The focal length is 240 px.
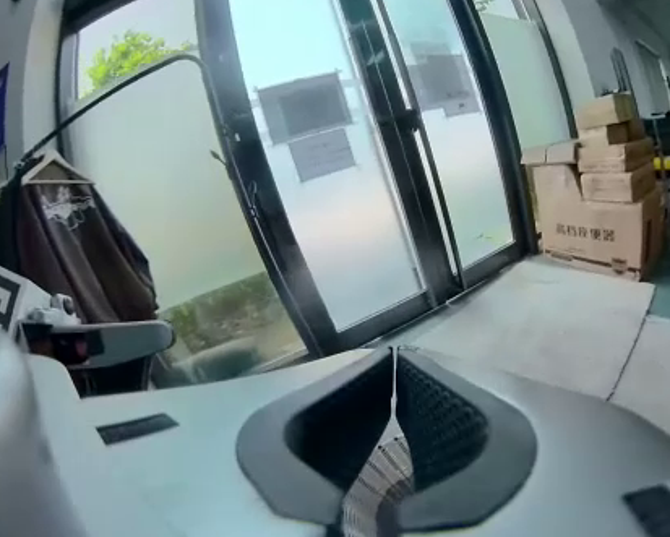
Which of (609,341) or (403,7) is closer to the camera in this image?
(609,341)

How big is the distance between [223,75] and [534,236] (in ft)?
7.18

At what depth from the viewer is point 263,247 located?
1189mm

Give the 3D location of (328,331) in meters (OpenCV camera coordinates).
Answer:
(-0.041, 0.349, 1.383)

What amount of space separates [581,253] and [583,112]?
2.788 feet

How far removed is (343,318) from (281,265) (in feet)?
1.49

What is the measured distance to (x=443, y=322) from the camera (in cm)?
131.6

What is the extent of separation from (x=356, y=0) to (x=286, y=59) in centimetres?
55.5

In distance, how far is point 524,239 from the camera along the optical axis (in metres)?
1.45

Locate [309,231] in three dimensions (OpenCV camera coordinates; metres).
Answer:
(-0.134, -0.185, 1.252)

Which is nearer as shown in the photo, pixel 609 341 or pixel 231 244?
pixel 609 341

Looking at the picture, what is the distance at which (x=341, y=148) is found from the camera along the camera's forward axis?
1.16 metres

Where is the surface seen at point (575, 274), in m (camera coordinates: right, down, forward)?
(1.423, 0.100, 1.050)

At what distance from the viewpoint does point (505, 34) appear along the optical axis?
1049 mm

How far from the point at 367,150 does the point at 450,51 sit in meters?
0.92

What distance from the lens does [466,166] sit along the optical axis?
4.200 ft

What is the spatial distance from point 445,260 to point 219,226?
124.5cm

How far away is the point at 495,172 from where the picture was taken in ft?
4.34

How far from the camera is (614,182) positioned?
658 mm

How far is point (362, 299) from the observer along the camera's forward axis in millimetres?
1399
